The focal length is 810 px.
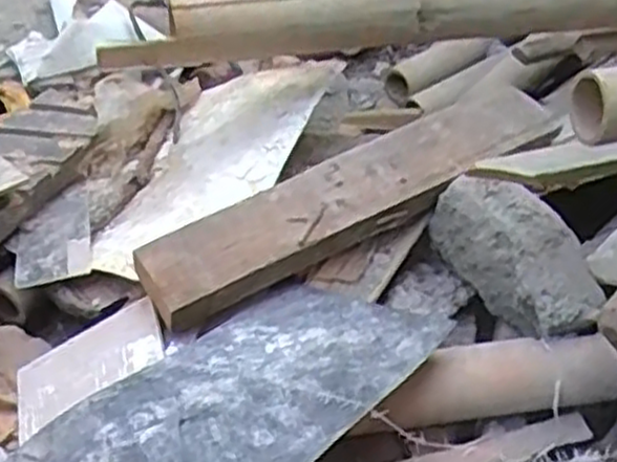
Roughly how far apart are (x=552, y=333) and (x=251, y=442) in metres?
0.354

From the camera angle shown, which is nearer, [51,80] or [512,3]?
[512,3]

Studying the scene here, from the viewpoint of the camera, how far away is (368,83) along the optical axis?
1.530 meters

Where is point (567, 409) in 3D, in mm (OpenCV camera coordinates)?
(253, 175, 836)

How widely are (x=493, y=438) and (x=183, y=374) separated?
12.31 inches

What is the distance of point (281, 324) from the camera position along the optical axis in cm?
83.2

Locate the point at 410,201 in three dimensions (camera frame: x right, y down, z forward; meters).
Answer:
(0.116, -0.034, 0.945)

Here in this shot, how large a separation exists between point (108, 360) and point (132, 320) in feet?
0.168

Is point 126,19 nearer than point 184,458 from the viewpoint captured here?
No

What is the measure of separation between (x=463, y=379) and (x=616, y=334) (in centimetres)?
14.6

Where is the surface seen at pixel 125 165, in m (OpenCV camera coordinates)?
(-0.266, -0.096, 1.162)

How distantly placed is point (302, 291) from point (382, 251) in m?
0.118

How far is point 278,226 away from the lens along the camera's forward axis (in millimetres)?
893

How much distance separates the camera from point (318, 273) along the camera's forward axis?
0.925 meters

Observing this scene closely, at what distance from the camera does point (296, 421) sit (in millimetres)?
666

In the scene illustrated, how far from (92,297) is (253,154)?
0.271m

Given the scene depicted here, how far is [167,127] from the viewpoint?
1.213m

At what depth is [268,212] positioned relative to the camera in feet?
2.996

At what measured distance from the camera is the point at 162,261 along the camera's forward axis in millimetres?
846

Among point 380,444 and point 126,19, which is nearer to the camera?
point 380,444

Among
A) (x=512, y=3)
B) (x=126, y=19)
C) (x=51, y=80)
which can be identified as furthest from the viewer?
(x=126, y=19)

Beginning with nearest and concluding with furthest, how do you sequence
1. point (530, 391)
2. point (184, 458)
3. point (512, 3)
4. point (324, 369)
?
point (184, 458) → point (324, 369) → point (530, 391) → point (512, 3)

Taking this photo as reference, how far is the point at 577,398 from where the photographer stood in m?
0.833
